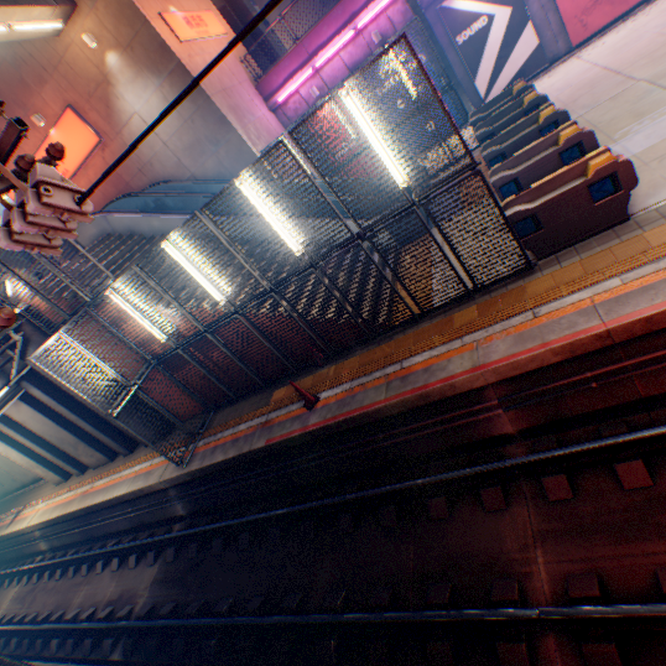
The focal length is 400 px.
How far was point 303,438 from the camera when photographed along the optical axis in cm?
929

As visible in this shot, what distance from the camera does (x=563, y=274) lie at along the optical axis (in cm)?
729

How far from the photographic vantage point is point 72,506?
50.3ft

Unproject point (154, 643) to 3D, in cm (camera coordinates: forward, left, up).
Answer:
(910, 396, -682)

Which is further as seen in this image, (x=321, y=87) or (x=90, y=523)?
(x=321, y=87)

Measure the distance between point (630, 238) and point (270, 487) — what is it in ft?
31.2

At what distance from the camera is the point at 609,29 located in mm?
14509

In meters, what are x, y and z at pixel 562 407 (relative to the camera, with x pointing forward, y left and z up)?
(6.76, -3.89, -1.25)

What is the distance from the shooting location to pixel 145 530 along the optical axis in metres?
13.5

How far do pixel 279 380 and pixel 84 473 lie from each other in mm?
11707

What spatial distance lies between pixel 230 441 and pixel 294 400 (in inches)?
89.2

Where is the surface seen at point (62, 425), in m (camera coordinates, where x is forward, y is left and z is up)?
(14.99, 10.09, -3.40)

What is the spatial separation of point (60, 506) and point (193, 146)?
51.2 ft

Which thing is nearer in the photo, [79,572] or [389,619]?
[389,619]

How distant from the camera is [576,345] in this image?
625 centimetres

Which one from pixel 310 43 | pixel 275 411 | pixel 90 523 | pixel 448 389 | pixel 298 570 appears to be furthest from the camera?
pixel 310 43

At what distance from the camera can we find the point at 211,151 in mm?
16226

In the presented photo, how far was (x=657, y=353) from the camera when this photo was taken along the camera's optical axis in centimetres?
588

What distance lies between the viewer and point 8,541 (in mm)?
19256

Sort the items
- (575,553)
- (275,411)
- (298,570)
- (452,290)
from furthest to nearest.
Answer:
(275,411), (452,290), (298,570), (575,553)

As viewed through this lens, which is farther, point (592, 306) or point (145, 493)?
point (145, 493)

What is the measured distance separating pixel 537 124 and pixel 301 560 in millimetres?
11599

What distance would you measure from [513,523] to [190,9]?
70.0 feet
